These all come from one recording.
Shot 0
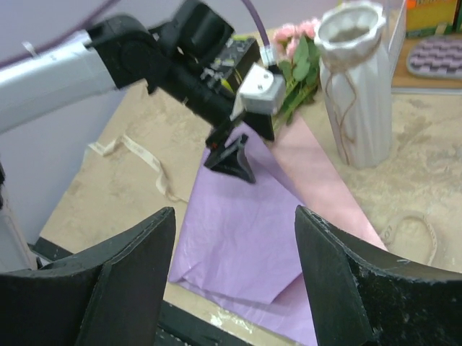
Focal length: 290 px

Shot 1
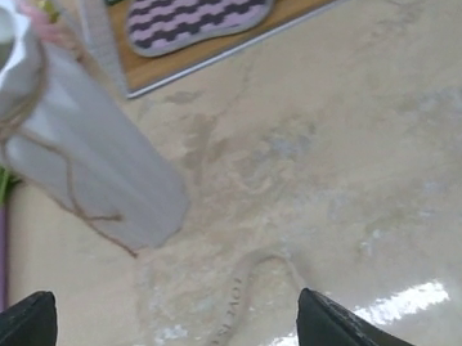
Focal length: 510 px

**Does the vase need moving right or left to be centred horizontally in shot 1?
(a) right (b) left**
a

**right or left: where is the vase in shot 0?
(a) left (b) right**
b

